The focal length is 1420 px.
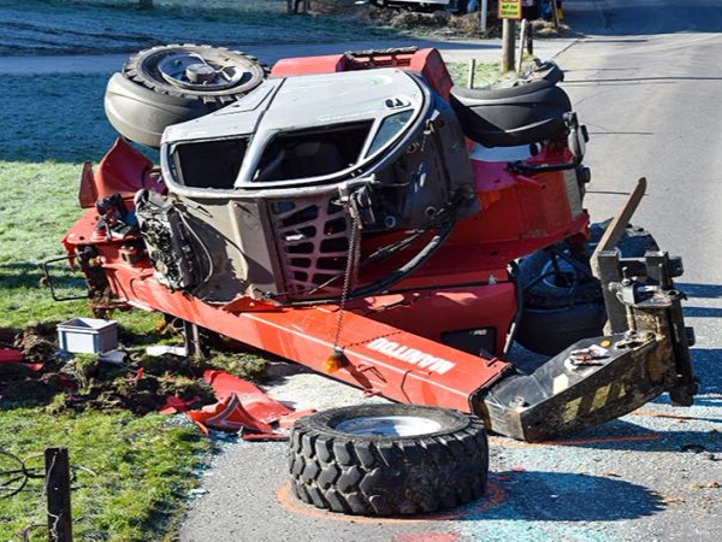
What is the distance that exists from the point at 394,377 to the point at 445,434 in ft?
4.42

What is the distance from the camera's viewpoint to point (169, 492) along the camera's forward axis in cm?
791

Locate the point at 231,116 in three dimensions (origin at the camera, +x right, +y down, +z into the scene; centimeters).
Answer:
(-93, -111, 1025)

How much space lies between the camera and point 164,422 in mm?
9221

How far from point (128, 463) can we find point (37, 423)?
107 cm

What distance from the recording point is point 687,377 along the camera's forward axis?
836cm

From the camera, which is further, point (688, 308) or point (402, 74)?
point (688, 308)

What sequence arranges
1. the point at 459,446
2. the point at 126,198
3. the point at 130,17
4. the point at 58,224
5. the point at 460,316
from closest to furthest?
the point at 459,446, the point at 460,316, the point at 126,198, the point at 58,224, the point at 130,17

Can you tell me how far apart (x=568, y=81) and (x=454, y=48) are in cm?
530

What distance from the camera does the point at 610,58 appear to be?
3037 cm

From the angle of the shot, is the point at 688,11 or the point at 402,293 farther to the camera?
the point at 688,11

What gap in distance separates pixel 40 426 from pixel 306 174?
2534mm

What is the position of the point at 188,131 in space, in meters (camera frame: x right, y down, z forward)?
(-1.23, -0.99, 10.13)

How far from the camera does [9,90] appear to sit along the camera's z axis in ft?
83.1

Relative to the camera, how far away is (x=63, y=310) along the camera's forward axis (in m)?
12.5

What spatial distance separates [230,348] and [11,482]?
10.6 feet

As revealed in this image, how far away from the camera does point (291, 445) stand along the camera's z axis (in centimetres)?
770

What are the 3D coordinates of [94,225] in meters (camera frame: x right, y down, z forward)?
(-2.18, -0.37, 11.73)

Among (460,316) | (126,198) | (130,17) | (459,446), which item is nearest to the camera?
(459,446)

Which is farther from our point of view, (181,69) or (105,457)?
(181,69)

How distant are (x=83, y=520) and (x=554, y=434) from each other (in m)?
2.76

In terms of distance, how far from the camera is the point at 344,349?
9.17 metres

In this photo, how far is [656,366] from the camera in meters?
8.31
